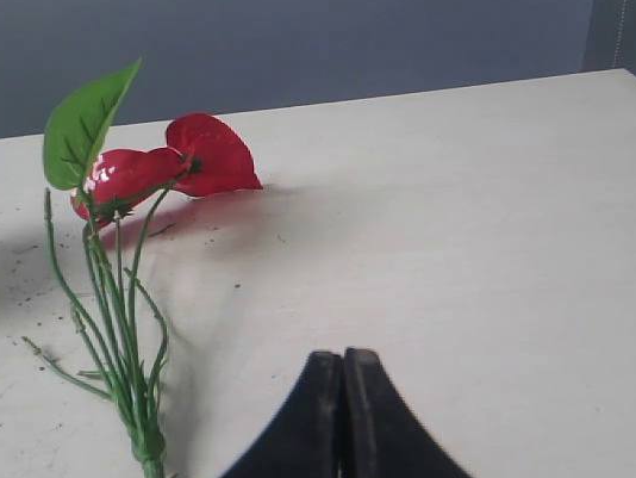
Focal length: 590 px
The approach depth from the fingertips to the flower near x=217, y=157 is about 14.9 inches.
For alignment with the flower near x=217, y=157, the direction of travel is left.
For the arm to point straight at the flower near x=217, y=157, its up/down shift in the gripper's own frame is 1.5 inches down.
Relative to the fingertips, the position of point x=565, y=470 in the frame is lower.
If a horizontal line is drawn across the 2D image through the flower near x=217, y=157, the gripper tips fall below it.
